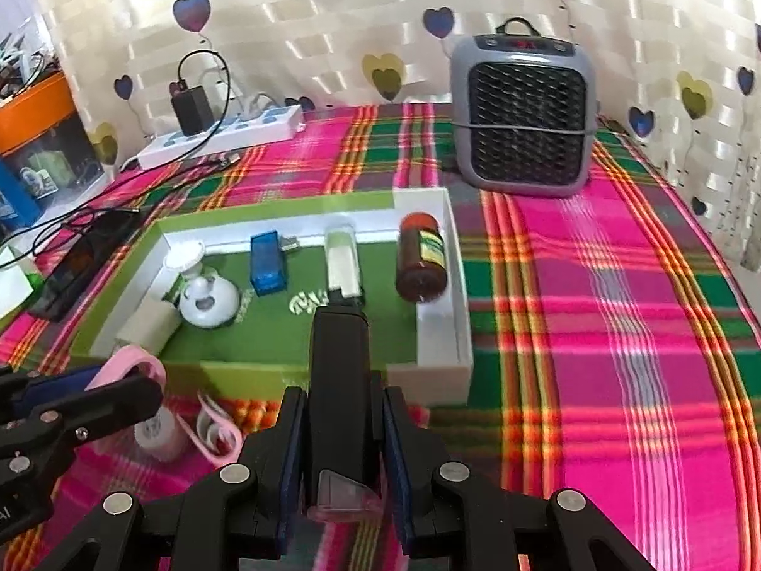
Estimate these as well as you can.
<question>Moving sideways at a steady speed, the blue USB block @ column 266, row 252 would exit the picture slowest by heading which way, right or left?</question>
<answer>Right</answer>
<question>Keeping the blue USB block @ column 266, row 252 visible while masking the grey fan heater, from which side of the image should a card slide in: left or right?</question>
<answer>Right</answer>
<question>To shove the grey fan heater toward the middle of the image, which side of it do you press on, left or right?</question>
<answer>Right</answer>
